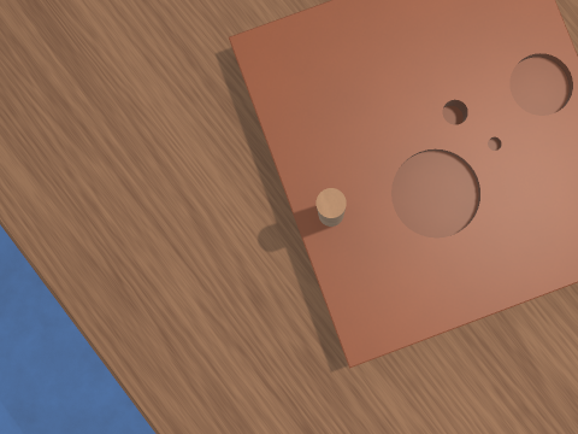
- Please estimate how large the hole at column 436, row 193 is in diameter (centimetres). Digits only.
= 3.4
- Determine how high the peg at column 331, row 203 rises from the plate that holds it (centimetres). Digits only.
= 4.1
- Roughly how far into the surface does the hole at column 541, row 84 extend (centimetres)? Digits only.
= 0.5
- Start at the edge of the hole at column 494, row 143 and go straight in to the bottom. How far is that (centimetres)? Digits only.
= 0.4
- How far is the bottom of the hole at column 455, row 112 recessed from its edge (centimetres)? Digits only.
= 1.0
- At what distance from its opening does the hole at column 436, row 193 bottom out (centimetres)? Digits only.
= 0.4
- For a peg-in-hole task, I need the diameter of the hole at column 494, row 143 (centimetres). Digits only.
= 0.5
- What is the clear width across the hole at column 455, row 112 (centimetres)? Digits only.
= 1.0
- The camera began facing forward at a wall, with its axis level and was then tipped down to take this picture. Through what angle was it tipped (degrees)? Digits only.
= 84
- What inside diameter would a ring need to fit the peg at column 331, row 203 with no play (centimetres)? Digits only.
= 1.0
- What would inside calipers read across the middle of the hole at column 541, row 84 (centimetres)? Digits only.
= 2.5
